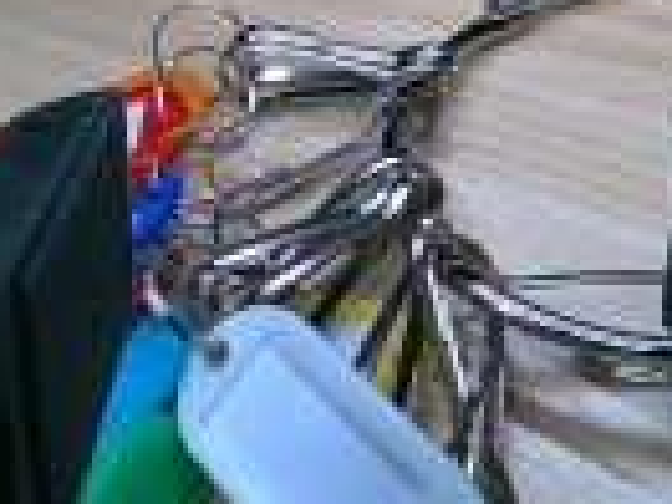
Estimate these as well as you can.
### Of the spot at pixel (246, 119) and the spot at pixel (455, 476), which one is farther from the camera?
The spot at pixel (246, 119).

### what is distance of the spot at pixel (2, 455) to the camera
7.5 centimetres.

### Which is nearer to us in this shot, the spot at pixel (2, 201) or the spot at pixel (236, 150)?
The spot at pixel (2, 201).

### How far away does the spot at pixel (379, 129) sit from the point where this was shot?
17.1 centimetres.

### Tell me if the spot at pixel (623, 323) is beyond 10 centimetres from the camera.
Yes.

